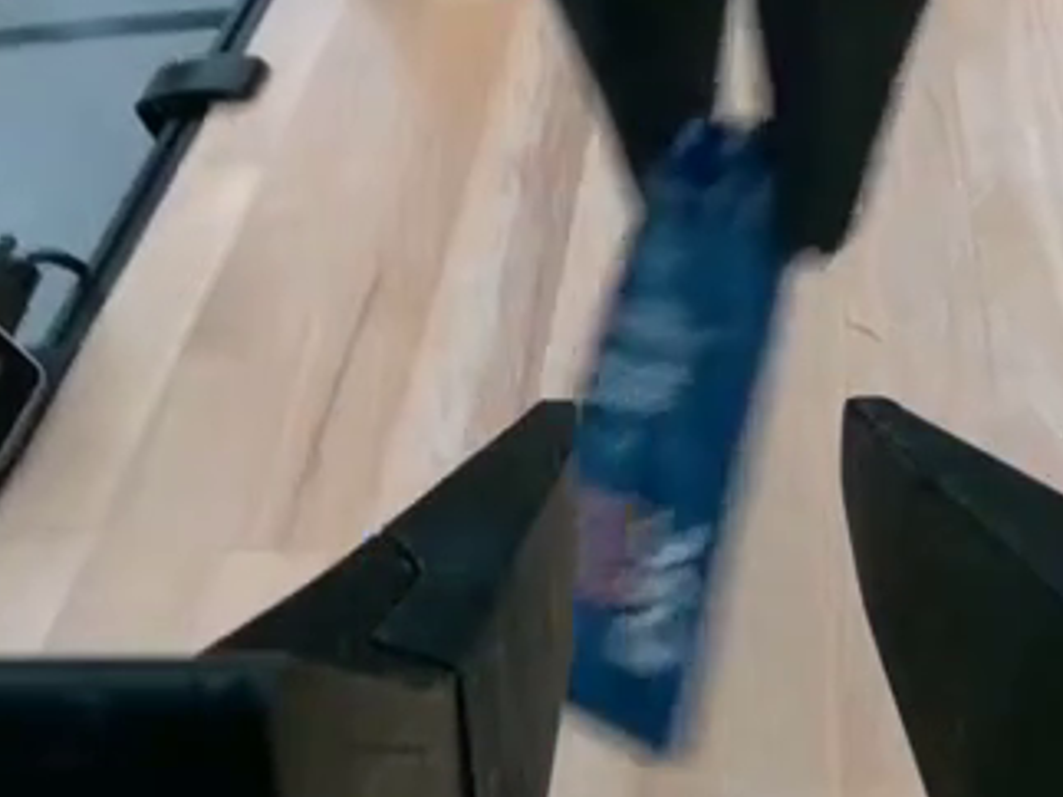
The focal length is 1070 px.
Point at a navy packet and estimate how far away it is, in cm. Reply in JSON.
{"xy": [689, 321], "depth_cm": 17.8}
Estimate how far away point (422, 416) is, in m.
0.347
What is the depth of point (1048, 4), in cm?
42.2
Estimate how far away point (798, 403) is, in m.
0.323
